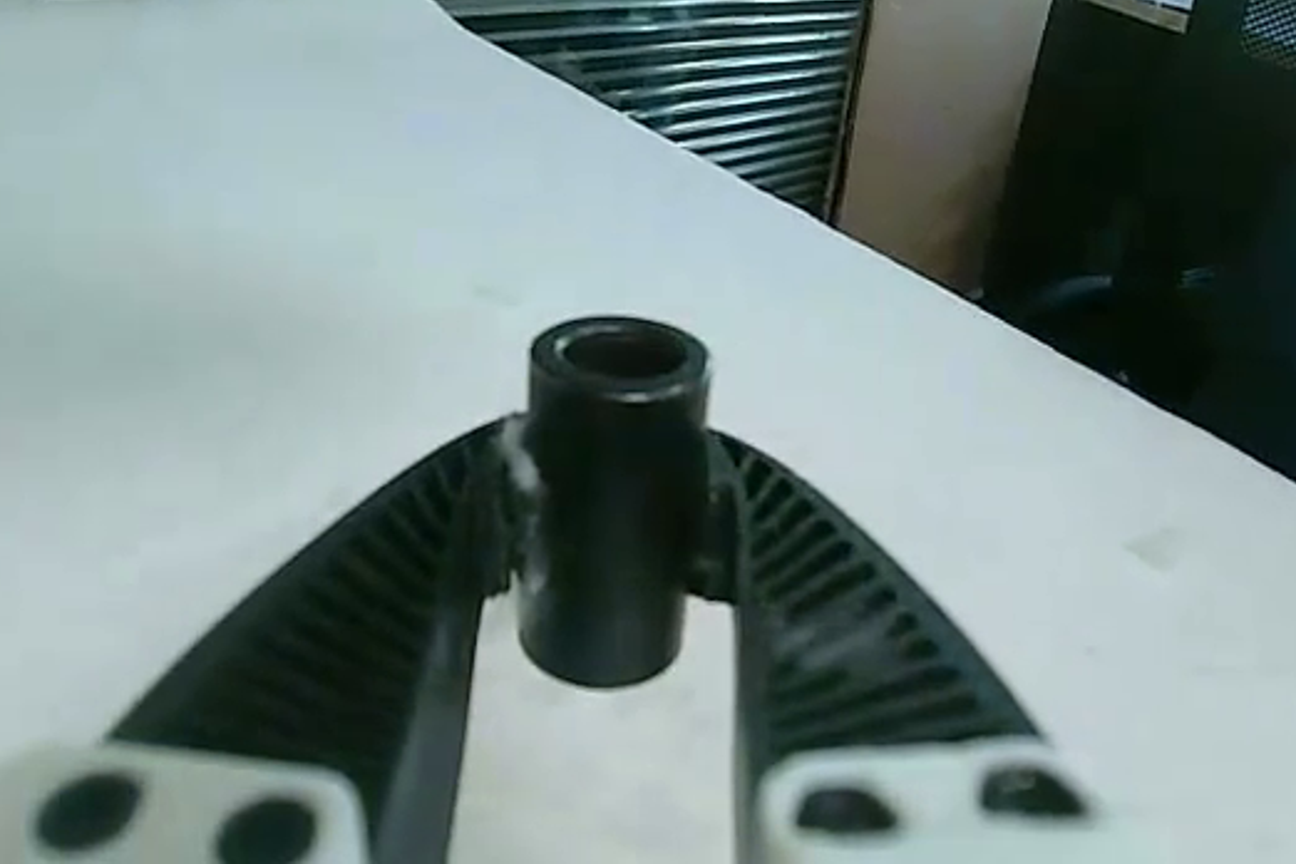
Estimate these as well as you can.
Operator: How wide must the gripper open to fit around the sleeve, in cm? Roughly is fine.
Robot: about 2 cm
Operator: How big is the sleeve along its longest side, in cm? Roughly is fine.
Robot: about 4 cm
